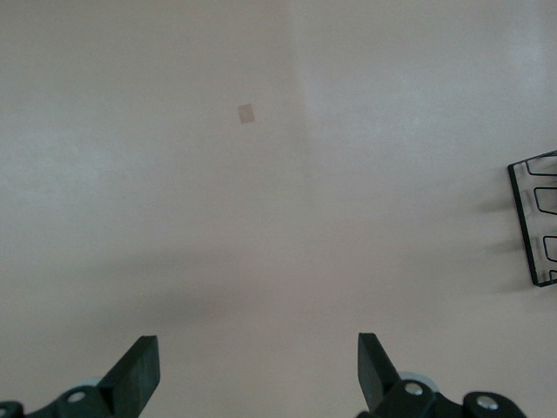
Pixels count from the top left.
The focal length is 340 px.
Please report the distance between the lens and the holder at (535, 222). In cm, please. Roughly is fine.
59 cm.

How far away from the viewer does the point at (30, 134) sit, in cm? Roughly is fine.
56 cm.

what depth is the point at (147, 293) at
In cm, please. Roughly is fine.
59 cm.

